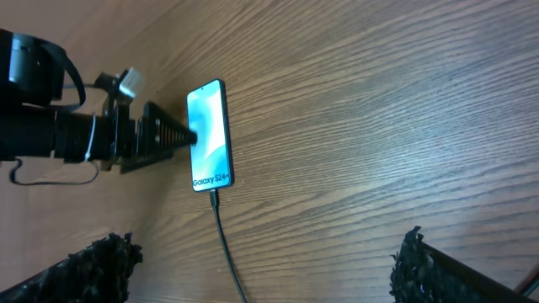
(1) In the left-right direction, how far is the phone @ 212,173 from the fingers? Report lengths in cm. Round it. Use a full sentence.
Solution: The left-right offset of the phone @ 212,173 with respect to the end effector is 8 cm to the left.
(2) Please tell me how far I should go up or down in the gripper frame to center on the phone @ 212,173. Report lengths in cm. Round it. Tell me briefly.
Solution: Move 12 cm down.
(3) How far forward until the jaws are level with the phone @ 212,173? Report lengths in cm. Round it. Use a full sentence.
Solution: For the fingertips to be even with the phone @ 212,173, the arm must advance 26 cm.
